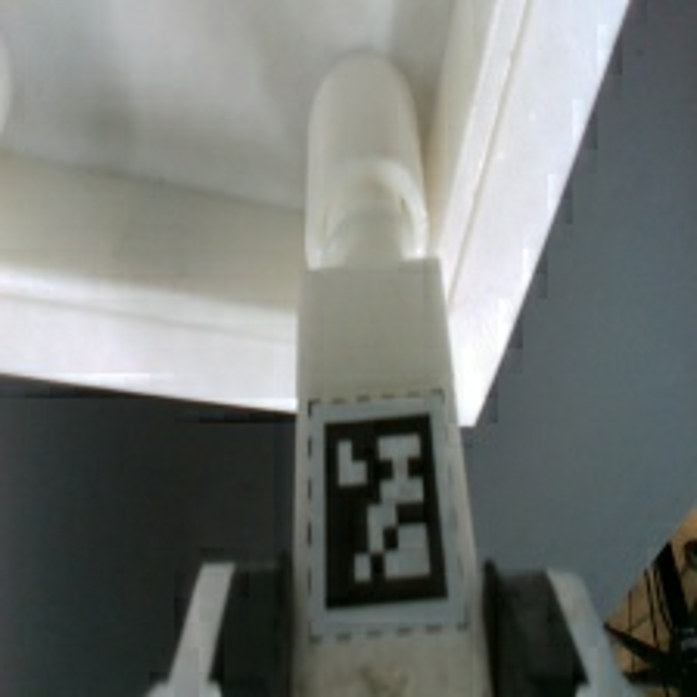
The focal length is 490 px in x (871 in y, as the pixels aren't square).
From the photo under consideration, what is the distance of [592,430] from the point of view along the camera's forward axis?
0.221 m

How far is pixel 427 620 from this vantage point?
0.072 m

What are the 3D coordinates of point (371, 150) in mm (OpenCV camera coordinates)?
(4, -26, 117)

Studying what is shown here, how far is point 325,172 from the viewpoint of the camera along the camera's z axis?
0.405 feet

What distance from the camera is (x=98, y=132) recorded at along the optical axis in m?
0.146

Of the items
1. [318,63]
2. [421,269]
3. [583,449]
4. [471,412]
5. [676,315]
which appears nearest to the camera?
[421,269]

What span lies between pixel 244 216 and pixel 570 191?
10.6cm

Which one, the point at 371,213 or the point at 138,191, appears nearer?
the point at 371,213

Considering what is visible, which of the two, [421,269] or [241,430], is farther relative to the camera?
[241,430]

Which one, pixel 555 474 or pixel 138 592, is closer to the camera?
pixel 555 474

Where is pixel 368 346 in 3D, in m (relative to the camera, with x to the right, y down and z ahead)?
(0.003, 0.000, 0.083)

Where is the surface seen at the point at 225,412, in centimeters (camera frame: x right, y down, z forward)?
(-5.4, 1.7, 20.8)

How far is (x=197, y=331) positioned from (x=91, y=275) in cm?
3.0

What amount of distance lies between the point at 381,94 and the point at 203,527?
169mm

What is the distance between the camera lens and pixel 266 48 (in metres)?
0.136

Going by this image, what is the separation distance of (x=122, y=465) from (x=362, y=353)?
177 mm

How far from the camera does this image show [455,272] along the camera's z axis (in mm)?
139

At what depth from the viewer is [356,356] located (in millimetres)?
83

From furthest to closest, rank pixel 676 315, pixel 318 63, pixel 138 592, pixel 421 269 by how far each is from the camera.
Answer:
1. pixel 138 592
2. pixel 676 315
3. pixel 318 63
4. pixel 421 269

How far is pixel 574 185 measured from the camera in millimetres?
161

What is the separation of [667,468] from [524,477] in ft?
0.226

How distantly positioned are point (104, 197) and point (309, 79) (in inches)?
2.62

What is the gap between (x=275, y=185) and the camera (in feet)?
0.512
